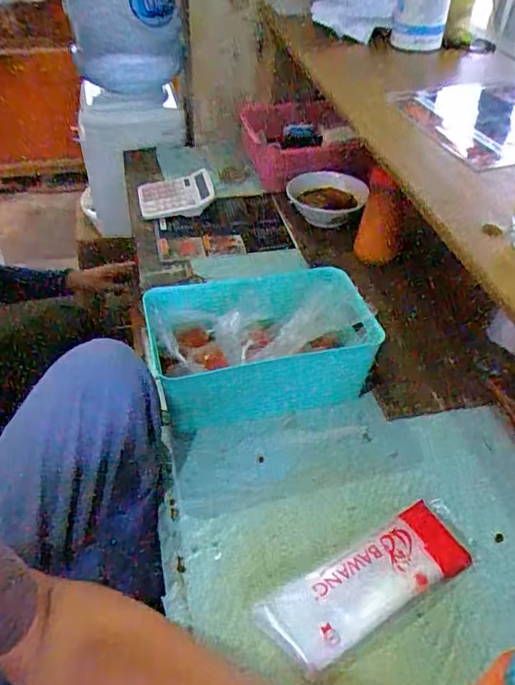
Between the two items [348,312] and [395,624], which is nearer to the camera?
[395,624]

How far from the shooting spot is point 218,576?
1.763ft

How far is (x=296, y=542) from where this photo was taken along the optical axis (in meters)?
0.569

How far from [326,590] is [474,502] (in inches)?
8.70

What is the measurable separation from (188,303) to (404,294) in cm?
27.9

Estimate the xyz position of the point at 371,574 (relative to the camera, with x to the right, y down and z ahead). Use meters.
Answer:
(0.114, 0.233, 0.538)

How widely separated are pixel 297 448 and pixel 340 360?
12.6cm

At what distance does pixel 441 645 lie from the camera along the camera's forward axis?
1.662ft

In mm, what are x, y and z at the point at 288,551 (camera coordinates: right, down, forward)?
(32, 219, 560)

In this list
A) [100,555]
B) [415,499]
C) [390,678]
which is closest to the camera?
[390,678]

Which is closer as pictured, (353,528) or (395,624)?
(395,624)

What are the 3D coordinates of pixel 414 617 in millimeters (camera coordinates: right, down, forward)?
(152, 268, 521)

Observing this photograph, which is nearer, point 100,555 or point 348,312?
point 100,555

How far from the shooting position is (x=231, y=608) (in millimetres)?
514

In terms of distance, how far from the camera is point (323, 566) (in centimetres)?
54.6

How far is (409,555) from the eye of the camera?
55.5 cm

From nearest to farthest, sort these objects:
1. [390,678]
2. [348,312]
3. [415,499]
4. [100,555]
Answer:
[390,678] < [100,555] < [415,499] < [348,312]

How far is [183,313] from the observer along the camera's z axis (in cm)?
69.0

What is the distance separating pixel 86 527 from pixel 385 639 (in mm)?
311

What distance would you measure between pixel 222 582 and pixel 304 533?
0.336 feet

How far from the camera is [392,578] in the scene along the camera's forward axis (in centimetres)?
53.9

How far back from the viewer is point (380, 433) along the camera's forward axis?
0.689m

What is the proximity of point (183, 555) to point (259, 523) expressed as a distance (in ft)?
0.287
